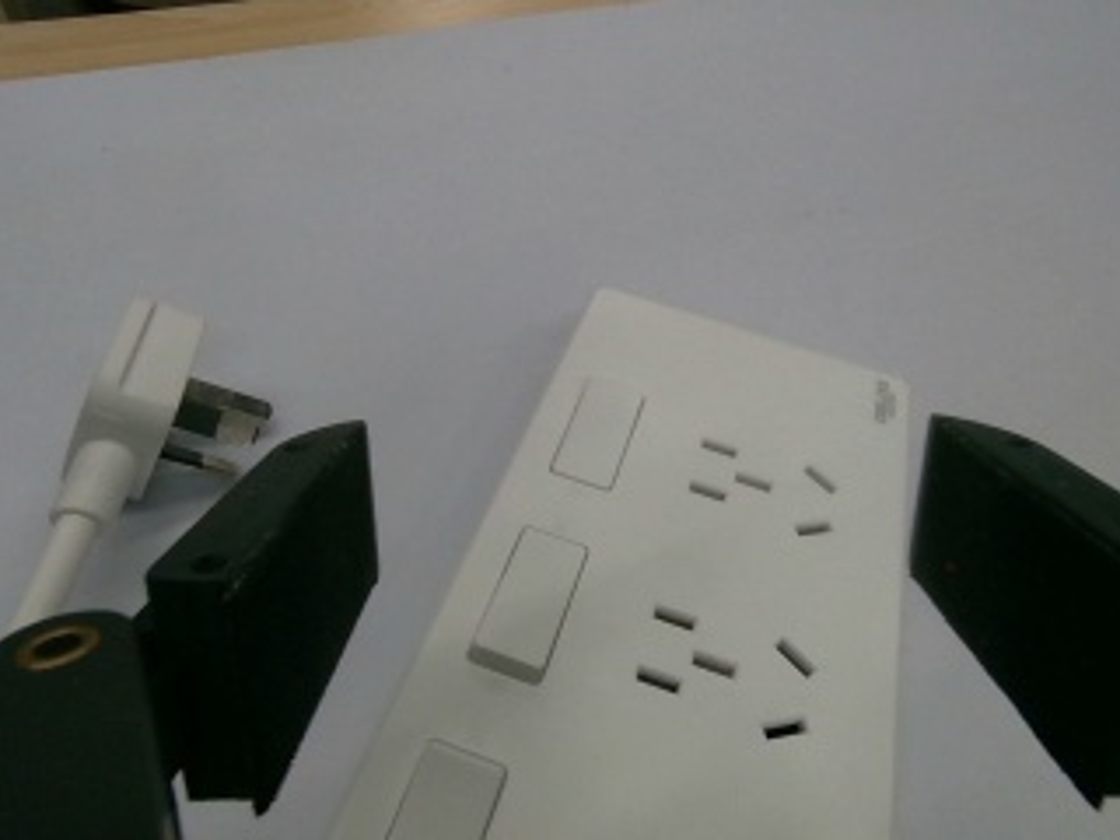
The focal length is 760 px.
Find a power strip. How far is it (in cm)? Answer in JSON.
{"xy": [649, 694], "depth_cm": 13.3}
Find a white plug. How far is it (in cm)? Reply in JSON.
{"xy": [148, 397], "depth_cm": 15.2}
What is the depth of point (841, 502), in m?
0.165
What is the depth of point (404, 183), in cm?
26.2
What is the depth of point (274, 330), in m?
0.211
